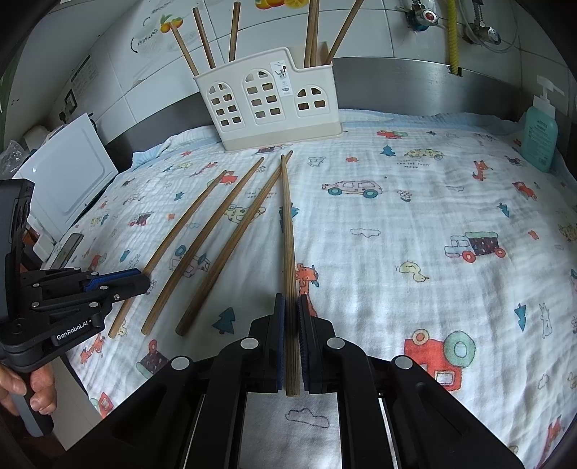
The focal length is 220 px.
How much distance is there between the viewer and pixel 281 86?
0.23 metres

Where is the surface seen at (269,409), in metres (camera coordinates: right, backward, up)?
(-0.009, -0.092, -0.084)

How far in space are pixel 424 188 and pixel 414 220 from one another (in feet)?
0.16

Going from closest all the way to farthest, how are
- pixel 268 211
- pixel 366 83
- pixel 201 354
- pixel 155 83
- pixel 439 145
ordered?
pixel 201 354 < pixel 268 211 < pixel 439 145 < pixel 366 83 < pixel 155 83

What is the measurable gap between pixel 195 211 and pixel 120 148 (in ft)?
1.90

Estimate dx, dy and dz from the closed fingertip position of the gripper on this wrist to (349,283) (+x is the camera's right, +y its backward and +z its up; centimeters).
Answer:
(3.7, -0.3, 1.3)

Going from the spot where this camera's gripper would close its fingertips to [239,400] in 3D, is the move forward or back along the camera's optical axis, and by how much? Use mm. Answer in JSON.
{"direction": "back", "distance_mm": 79}

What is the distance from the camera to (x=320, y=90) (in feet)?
0.77

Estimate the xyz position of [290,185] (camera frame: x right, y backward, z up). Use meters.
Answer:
(0.002, -0.215, 0.059)

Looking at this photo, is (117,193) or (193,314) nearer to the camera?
(193,314)

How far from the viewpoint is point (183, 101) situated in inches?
15.26

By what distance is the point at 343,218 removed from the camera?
6.75 inches

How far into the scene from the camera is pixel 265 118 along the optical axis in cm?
27.5

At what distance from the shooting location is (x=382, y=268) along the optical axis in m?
0.13

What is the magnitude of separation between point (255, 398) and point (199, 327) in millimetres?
61

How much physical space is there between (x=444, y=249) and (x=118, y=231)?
1.268 feet

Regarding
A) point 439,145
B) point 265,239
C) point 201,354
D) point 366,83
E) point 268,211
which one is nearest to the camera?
point 201,354

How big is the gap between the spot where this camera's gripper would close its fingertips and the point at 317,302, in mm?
17

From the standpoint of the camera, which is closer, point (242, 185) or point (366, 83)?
point (242, 185)

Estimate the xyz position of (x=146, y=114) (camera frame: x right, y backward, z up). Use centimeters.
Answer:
(-38.6, -43.5, 35.8)

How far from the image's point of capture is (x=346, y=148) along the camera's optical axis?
0.25m

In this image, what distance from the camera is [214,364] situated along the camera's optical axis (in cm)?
6.2

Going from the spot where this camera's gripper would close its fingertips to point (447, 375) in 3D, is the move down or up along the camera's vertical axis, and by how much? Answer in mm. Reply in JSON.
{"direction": "down", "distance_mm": 31}

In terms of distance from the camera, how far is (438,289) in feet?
0.37

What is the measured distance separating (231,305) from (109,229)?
0.30m
